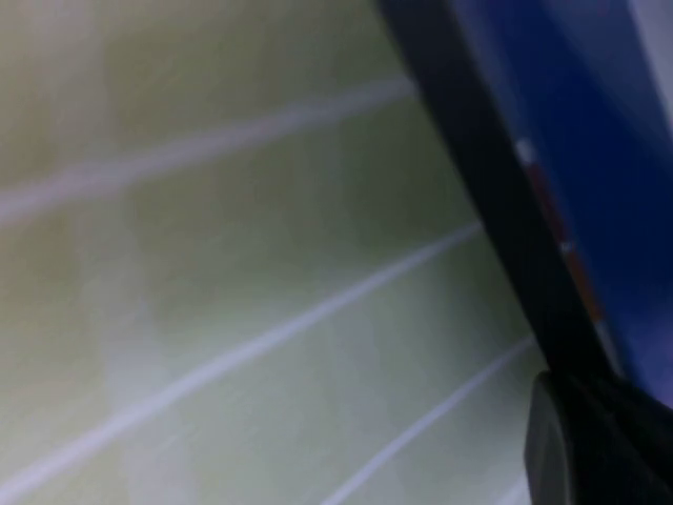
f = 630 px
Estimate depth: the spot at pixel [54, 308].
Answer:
0.138 meters.
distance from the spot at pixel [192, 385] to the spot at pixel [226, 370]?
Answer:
0.010 meters.
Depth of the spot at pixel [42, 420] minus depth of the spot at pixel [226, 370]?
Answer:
-0.028 meters.
